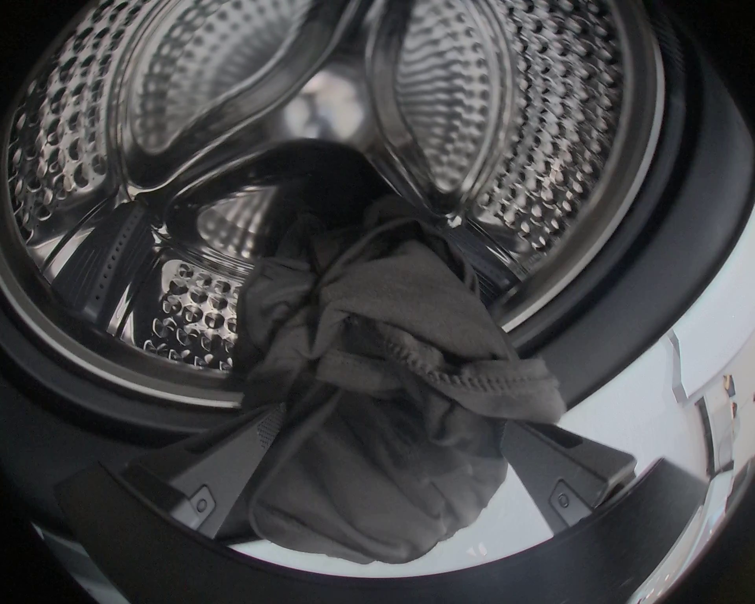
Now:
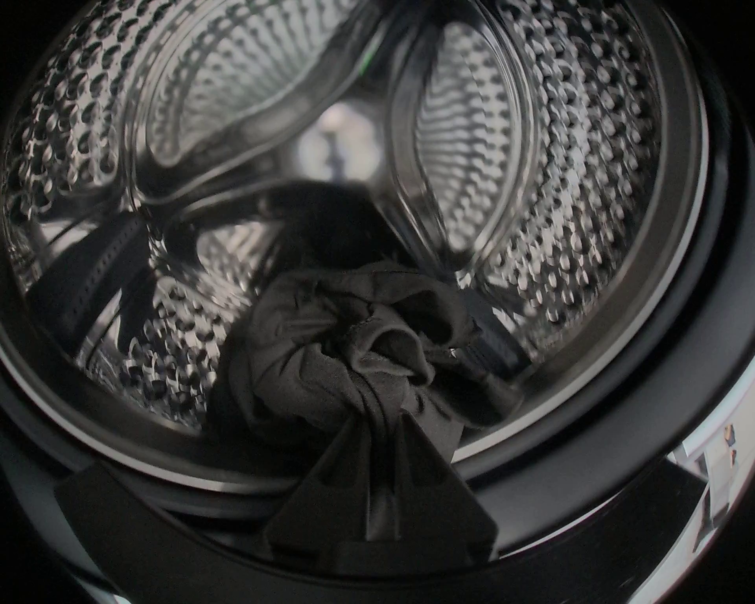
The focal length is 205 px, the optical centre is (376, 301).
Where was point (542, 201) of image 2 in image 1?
[523, 142]
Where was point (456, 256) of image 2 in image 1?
[446, 198]
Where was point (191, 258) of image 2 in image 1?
[193, 236]
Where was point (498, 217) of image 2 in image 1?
[482, 159]
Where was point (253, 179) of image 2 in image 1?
[242, 152]
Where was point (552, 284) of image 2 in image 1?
[537, 215]
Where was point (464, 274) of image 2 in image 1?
[455, 216]
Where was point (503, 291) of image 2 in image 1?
[495, 230]
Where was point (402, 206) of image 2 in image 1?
[390, 156]
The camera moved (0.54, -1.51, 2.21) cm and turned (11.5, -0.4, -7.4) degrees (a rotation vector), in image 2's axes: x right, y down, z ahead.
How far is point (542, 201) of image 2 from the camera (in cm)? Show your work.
Same point in image 1: (523, 142)
Lens distortion: too large to triangulate
Depth by eye ~ 20.7 cm
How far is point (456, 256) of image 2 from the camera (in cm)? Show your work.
Same point in image 1: (446, 198)
Lens distortion: too large to triangulate
Depth by eye ~ 28.8 cm
